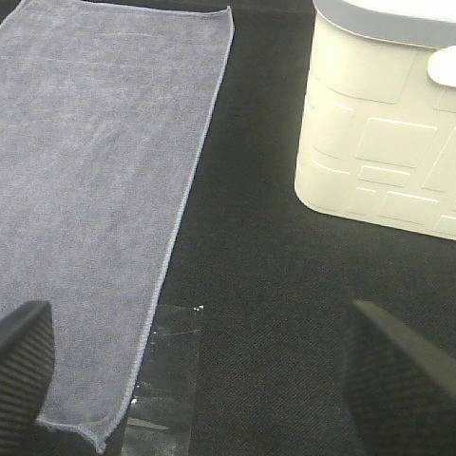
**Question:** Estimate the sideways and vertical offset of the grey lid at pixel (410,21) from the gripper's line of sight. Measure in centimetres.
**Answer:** Move the gripper 12.9 centimetres right and 7.6 centimetres up.

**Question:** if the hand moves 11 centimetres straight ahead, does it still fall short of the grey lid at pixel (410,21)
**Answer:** yes

